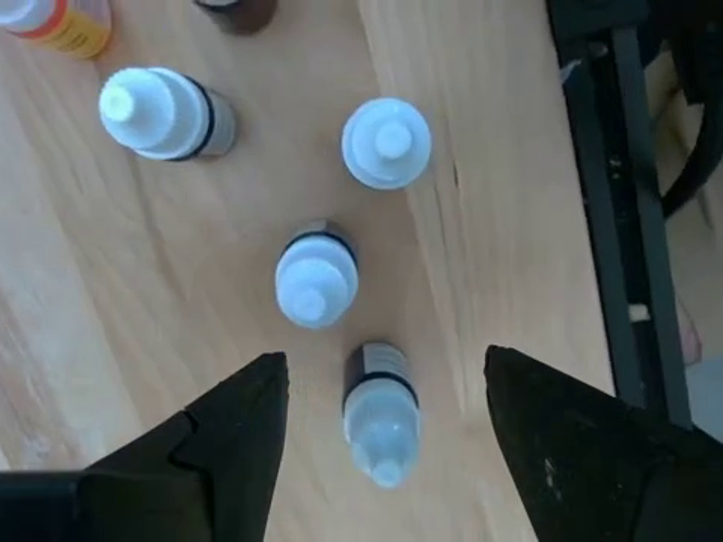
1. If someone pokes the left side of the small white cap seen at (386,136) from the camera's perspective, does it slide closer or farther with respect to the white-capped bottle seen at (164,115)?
farther
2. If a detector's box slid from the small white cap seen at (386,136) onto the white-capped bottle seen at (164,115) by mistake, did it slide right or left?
left
